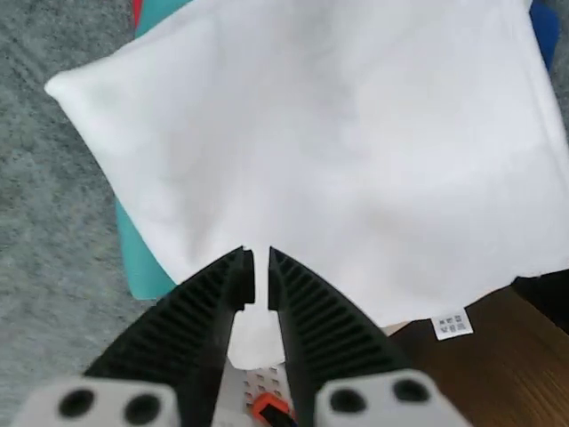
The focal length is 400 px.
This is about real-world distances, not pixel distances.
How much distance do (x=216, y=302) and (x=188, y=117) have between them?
0.081 meters

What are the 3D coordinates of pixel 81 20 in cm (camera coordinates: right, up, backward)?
(-10.0, 9.3, -20.2)

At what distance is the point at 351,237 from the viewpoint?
18.6 cm

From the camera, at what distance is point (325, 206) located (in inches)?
7.17

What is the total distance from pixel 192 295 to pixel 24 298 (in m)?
0.202

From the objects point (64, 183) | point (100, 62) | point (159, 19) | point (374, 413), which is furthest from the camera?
point (64, 183)

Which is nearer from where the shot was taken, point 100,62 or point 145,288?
point 100,62

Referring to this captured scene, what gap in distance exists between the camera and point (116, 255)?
237 mm

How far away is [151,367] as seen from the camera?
0.084 meters

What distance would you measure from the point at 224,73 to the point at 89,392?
4.68 inches

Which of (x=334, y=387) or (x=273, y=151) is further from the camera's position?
(x=273, y=151)

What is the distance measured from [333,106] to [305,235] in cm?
5.8

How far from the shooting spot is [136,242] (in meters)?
0.172

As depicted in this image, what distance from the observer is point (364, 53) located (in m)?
0.165

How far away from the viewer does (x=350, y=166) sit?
0.584ft

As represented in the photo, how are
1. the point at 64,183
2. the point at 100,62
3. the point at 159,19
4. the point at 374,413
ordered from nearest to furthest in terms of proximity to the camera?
the point at 374,413, the point at 100,62, the point at 159,19, the point at 64,183

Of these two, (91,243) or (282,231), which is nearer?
(282,231)

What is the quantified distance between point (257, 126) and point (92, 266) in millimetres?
143

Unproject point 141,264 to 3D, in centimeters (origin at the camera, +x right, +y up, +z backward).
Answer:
(-6.0, -2.5, -17.4)

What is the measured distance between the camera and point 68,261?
0.793ft

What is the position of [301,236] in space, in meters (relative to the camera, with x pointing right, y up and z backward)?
(0.010, -0.013, -0.184)

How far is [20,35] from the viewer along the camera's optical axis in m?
0.205

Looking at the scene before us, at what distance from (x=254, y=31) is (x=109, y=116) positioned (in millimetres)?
63
